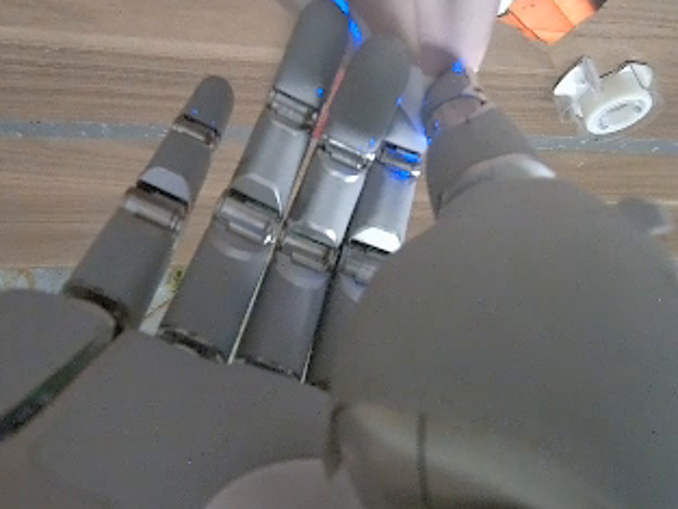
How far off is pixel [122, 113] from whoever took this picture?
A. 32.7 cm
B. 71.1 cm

A. 32.7 cm

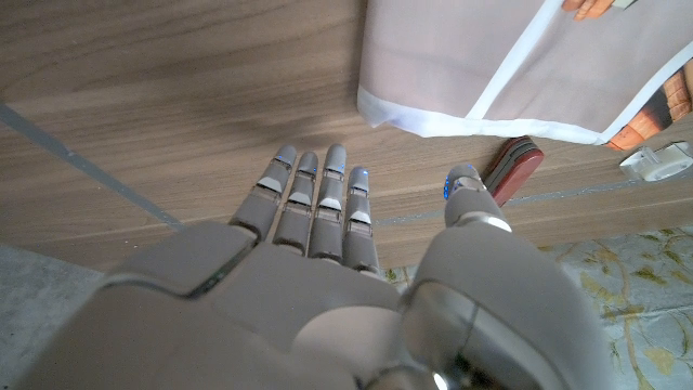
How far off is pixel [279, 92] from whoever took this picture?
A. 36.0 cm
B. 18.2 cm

B. 18.2 cm

